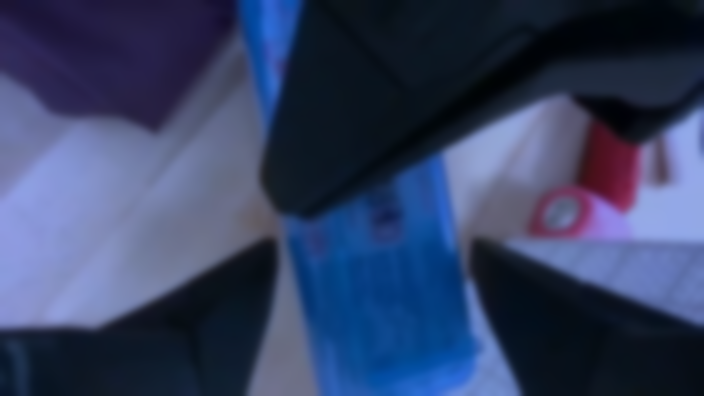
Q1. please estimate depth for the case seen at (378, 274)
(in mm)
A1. Around 102 mm.

